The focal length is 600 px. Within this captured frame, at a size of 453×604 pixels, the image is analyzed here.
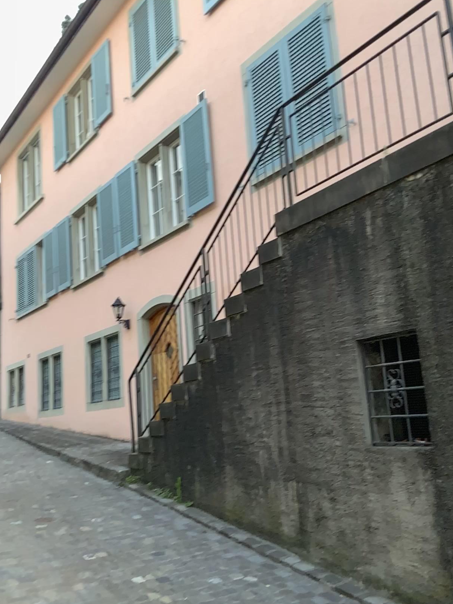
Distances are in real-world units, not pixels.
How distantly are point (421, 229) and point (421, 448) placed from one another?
4.48 ft

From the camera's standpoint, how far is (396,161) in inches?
157

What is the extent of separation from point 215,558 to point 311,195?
2888 mm

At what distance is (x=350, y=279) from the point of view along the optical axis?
4286mm

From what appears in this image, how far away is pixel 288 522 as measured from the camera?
4.74m

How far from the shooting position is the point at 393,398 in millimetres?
4123

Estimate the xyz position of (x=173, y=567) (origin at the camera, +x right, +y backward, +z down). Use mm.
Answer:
(-385, -4326, 1924)

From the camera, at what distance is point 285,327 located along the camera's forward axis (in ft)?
16.0

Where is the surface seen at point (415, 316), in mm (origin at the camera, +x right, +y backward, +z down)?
(1191, -3792, 91)

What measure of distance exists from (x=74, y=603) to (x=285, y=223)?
10.2 feet

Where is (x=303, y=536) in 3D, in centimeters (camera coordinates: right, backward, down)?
(59, -460, 180)

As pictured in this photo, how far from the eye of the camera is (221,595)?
12.6ft

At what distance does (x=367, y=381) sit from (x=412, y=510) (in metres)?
0.93

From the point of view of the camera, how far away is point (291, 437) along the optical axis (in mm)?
4760

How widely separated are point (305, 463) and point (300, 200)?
205 cm

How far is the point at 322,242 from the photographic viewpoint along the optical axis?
179 inches

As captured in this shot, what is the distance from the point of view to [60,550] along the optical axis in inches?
184
